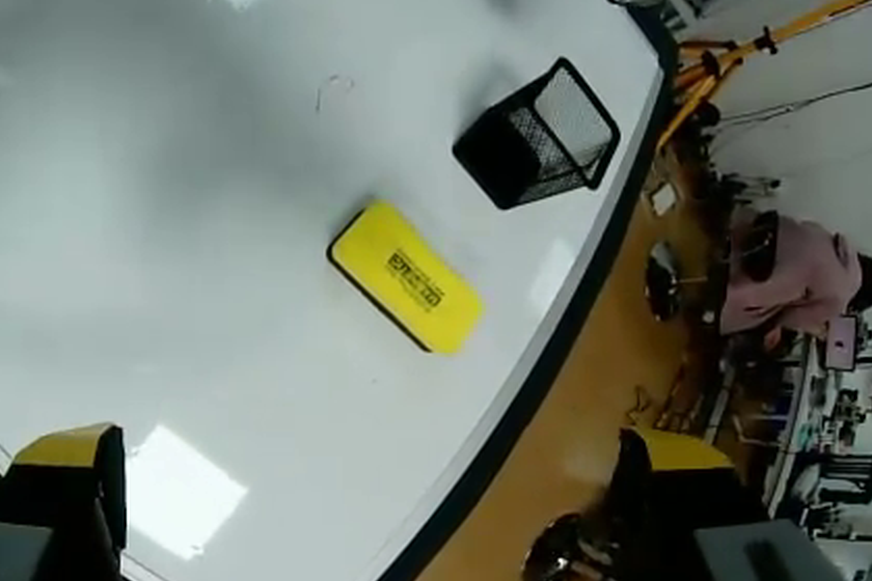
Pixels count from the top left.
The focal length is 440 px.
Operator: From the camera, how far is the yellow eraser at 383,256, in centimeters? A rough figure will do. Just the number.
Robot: 28
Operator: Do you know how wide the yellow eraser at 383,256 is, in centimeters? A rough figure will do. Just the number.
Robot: 5
